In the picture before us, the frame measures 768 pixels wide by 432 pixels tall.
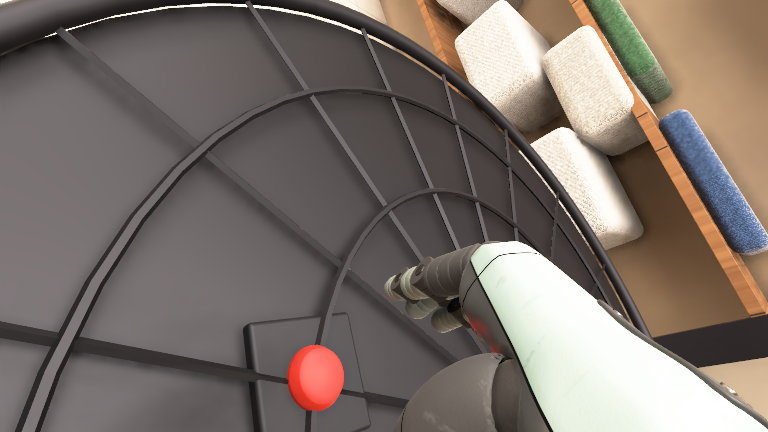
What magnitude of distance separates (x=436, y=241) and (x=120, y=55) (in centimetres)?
40.1

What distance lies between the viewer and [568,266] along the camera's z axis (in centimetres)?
84.1

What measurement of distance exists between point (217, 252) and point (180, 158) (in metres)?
0.088

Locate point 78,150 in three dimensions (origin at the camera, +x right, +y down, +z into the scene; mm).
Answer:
(-219, -47, 280)

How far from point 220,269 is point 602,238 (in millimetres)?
1381

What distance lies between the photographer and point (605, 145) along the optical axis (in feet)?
4.905

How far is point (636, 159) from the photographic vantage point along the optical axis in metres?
1.598

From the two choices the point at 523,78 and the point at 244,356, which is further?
the point at 523,78

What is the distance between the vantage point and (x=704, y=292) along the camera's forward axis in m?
1.410

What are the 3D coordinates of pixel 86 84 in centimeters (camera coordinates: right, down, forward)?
(-23.2, -10.2, 30.4)

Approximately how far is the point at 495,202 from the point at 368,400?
1.581ft

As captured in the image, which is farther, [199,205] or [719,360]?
[719,360]

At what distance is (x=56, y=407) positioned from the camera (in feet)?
0.710

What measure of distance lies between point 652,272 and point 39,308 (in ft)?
5.938

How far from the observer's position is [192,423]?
0.256m

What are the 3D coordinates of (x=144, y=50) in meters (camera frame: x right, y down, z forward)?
(-0.216, -0.149, 0.352)

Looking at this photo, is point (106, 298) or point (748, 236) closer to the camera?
point (106, 298)

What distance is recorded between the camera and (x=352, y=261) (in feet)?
1.364

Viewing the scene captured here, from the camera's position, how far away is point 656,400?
2.57 inches

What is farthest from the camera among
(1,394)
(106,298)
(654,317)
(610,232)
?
(654,317)

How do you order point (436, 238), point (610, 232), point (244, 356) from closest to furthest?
point (244, 356)
point (436, 238)
point (610, 232)

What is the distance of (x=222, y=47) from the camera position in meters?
0.420

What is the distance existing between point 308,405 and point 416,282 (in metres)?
0.177
